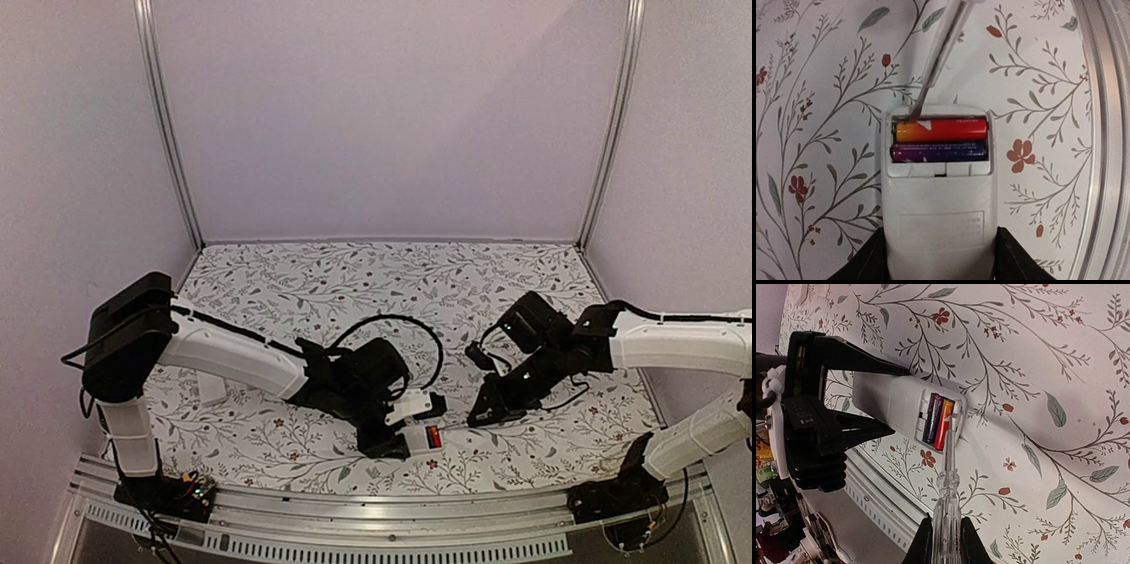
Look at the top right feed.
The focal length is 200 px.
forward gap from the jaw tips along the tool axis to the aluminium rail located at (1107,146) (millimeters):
36
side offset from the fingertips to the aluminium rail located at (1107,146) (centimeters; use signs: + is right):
+12.1
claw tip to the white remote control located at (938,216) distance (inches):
0.8
